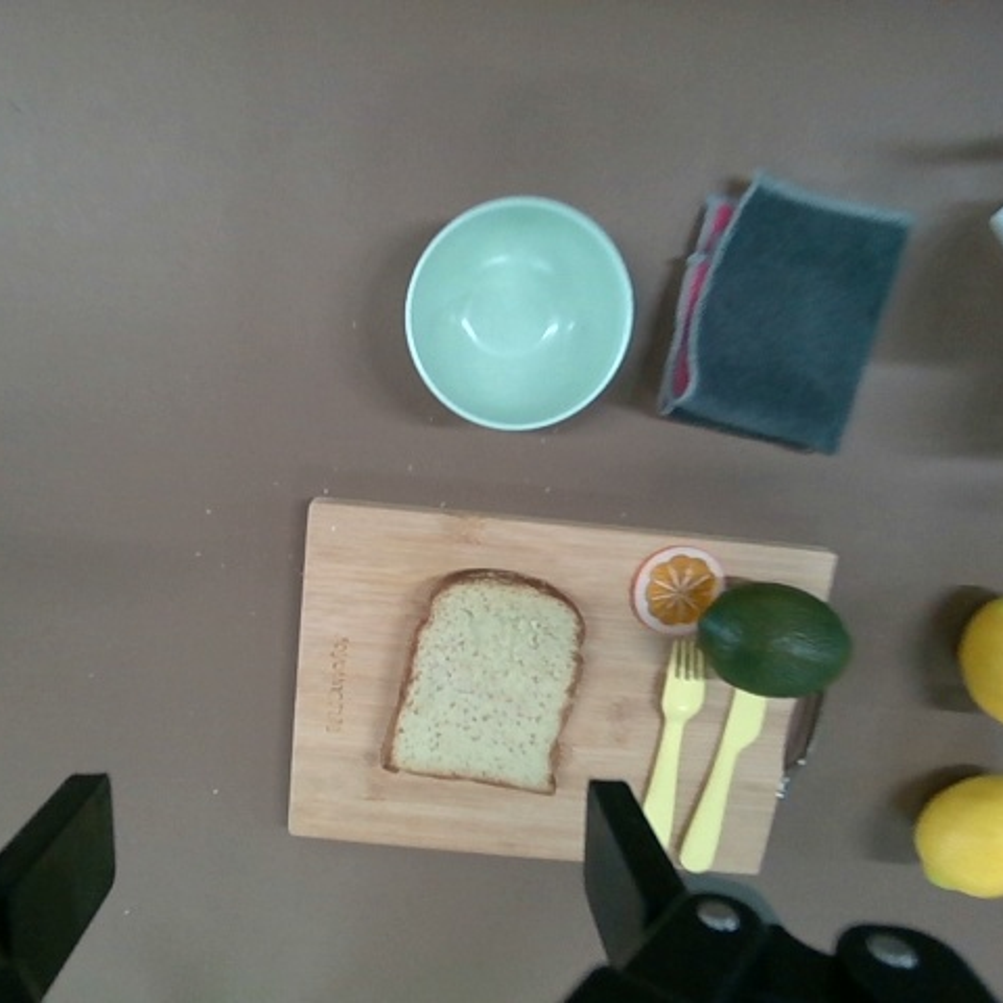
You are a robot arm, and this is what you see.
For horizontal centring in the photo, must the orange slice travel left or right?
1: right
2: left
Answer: 2
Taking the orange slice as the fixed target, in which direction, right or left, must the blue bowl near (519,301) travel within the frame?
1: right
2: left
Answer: 1
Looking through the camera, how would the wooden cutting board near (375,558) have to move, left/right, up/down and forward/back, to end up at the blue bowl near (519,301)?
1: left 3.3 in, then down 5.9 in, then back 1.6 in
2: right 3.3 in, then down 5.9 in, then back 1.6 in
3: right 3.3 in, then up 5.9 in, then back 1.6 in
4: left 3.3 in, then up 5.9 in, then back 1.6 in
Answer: 3
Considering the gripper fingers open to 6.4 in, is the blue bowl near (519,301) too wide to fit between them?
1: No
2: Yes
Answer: 1
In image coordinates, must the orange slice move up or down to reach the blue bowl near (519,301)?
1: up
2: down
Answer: 1
